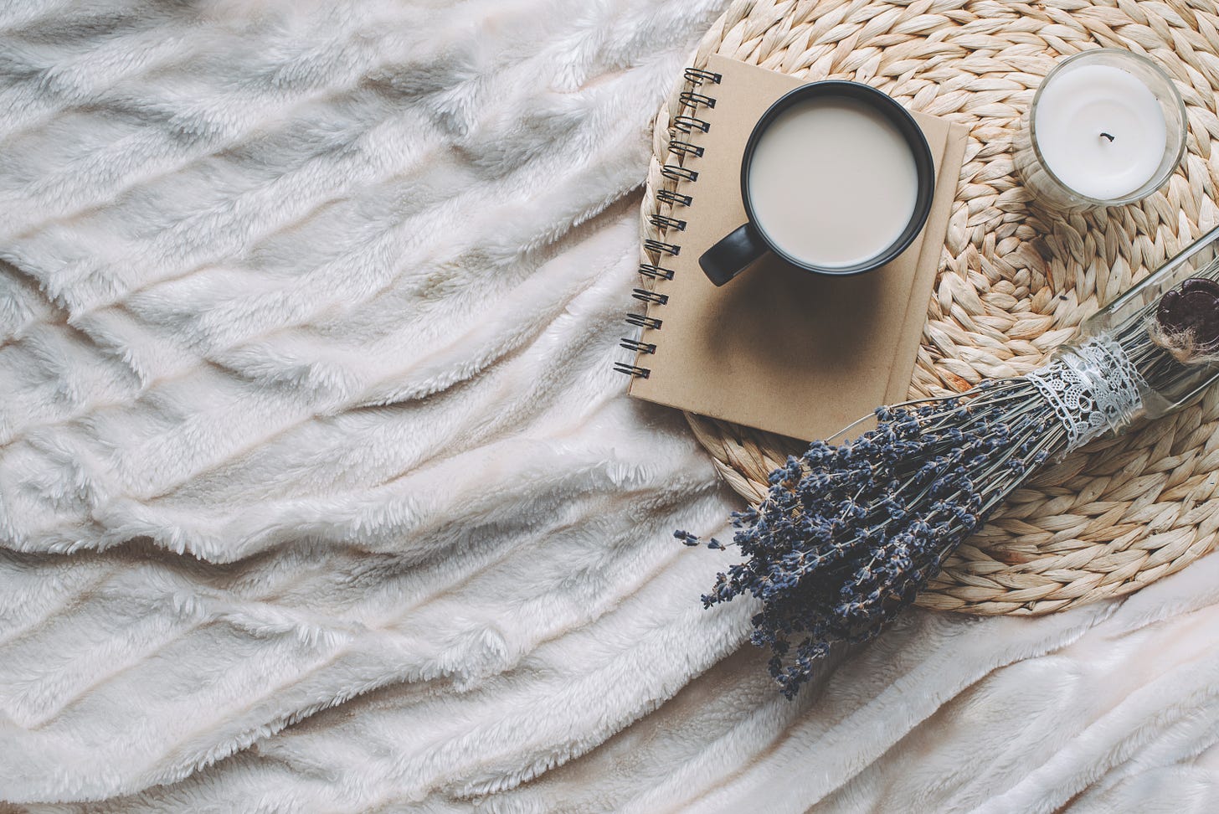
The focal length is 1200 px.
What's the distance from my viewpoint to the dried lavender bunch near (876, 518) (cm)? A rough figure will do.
55 centimetres

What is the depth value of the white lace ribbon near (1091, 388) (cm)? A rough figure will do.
55 centimetres

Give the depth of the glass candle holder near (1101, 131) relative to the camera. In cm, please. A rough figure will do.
57 centimetres

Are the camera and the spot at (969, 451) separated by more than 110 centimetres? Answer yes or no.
no

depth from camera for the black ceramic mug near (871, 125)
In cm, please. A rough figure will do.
56 centimetres

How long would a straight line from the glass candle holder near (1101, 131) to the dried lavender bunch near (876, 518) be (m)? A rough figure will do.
0.22 metres

